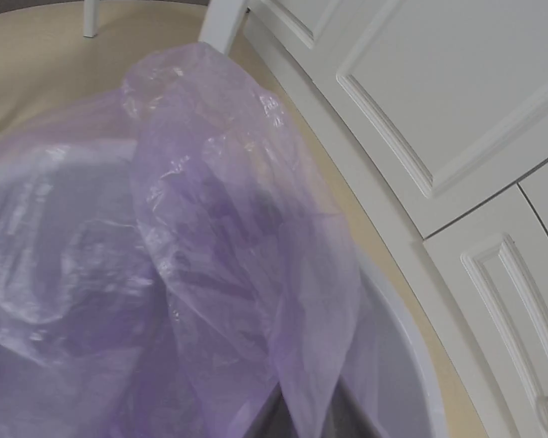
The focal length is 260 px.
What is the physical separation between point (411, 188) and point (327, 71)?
292 millimetres

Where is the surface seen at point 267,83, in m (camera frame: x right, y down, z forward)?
(-0.021, -0.335, 0.609)

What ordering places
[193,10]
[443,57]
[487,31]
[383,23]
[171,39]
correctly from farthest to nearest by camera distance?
[193,10] > [171,39] > [383,23] > [443,57] > [487,31]

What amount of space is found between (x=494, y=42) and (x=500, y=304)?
0.382 m

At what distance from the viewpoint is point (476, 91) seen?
0.274 m

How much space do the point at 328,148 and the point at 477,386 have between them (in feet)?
1.867

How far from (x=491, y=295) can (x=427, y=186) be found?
0.202 m

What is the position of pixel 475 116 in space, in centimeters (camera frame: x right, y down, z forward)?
(27.3, -14.9, 28.4)

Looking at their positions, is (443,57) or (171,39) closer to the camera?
(443,57)

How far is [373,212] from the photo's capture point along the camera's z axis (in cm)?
47.9

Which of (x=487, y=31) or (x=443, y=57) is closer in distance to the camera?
(x=487, y=31)

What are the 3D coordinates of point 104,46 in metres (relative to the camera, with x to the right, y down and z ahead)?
(-0.383, -0.380, 0.469)

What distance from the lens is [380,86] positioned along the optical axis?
40.0 cm

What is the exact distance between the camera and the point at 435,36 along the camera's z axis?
0.978ft

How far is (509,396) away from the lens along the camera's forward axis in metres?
0.274

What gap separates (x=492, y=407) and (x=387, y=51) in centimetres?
67.6

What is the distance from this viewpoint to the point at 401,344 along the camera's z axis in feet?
0.303

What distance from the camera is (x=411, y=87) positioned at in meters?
0.355

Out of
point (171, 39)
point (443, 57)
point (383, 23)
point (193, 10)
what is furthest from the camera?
point (193, 10)

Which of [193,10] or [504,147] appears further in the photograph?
[193,10]

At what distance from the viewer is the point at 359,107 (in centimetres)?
44.6

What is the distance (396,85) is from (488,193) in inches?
8.85

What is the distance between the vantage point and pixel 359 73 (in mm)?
428
